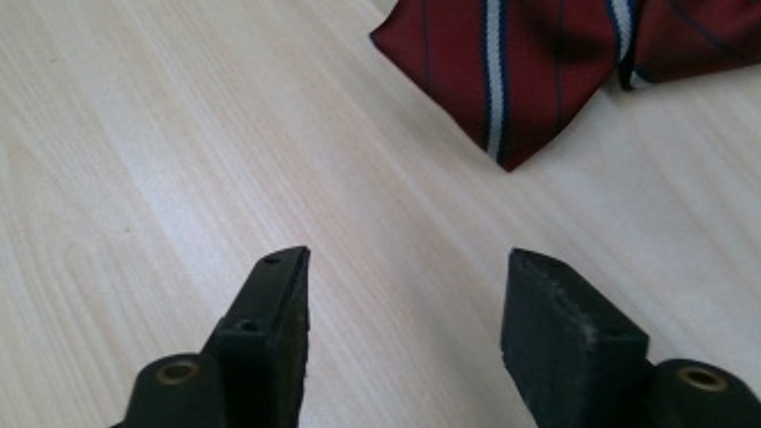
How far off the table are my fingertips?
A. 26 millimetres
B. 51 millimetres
B
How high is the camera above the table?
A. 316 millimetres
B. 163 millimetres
B
